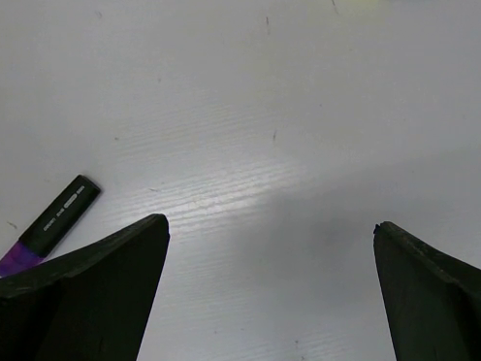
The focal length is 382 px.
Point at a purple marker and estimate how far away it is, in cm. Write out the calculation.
Position in the image: (46, 225)
Edge pixels: (37, 219), (61, 241)
Size in pixels = sqrt((61 - 37)**2 + (241 - 219)**2) = 33 px
True size ~ 2.6 cm
Depth = focal length * true size / size in pixels = 382 * 2.6 / 33 = 30.1 cm
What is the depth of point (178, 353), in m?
0.329
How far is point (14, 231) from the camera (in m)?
0.331
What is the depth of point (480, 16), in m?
0.355
